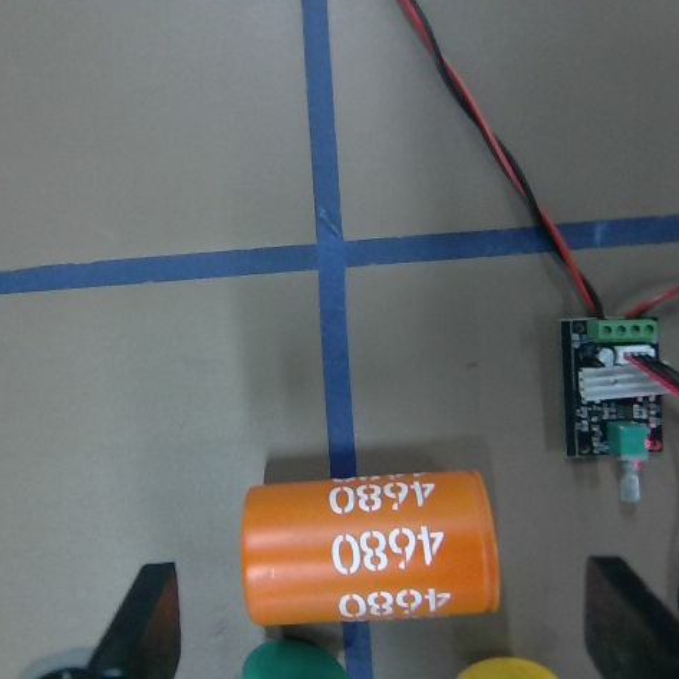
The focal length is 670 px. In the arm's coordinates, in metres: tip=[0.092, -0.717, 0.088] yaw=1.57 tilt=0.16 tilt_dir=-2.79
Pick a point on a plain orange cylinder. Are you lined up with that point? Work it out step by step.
Plain orange cylinder: pixel (398, 546)
Where the gripper would land: (373, 524)
Error right in the picture ≈ 0.008 m
Error up in the picture ≈ -0.006 m
Picture right, in the arm's axes = (cos(yaw), sin(yaw)) = (cos(1.57), sin(1.57)) = (0.001, 1.000)
Picture up, in the arm's axes = (-sin(yaw), cos(yaw)) = (-1.000, 0.001)
Move = error right × picture right + error up × picture up = 0.008 × (0.001, 1.000) + (-0.006) × (-1.000, 0.001) = (0.006, 0.008) m
Target = tip + move = (0.092, -0.717) + (0.006, 0.008) = (0.098, -0.709) m
Distance to move = √(0.006² + 0.008²) = 0.010 m
Lined up (within 0.02 m)? 0.010 < 0.02, so yes
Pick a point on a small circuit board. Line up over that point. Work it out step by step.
Small circuit board: pixel (612, 398)
Where the gripper would land: (373, 524)
Error right in the picture ≈ 0.085 m
Error up in the picture ≈ 0.037 m
Picture right, in the arm's axes = (cos(yaw), sin(yaw)) = (cos(1.57), sin(1.57)) = (0.001, 1.000)
Picture up, in the arm's axes = (-sin(yaw), cos(yaw)) = (-1.000, 0.001)
Move = error right × picture right + error up × picture up = 0.085 × (0.001, 1.000) + 0.037 × (-1.000, 0.001) = (-0.037, 0.085) m
Target = tip + move = (0.092, -0.717) + (-0.037, 0.085) = (0.055, -0.632) m
Distance to move = √((-0.037)² + 0.085²) = 0.093 m
Lined up before moving (within 0.02 m)? 0.093 ≥ 0.02, so no
